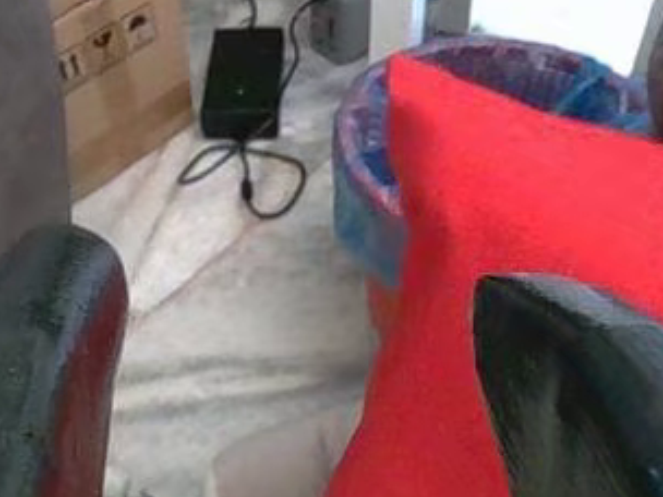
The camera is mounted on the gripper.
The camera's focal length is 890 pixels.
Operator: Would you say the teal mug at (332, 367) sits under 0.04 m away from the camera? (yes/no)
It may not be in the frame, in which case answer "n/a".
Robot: n/a
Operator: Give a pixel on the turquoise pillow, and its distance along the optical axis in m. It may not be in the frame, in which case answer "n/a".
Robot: n/a
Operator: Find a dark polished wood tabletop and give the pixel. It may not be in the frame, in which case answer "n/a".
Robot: n/a
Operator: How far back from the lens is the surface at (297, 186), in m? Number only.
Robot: 1.051
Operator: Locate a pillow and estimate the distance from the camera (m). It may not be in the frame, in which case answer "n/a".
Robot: (579, 445), 0.078 m
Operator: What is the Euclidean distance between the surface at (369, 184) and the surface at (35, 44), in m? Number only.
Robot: 0.281
